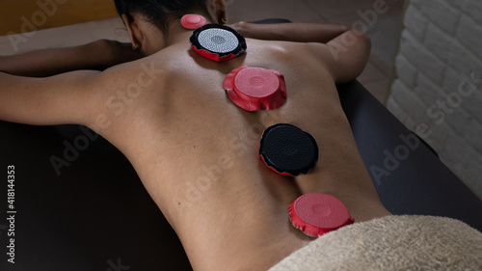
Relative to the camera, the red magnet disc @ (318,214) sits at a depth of 107.8 centimetres.
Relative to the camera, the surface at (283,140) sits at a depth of 115.0 centimetres.
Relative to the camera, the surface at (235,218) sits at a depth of 110.4 centimetres.
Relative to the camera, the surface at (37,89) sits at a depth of 127.3 centimetres.
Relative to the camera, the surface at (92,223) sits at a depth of 125.2 centimetres.
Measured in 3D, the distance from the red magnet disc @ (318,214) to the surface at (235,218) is 12.0 centimetres.
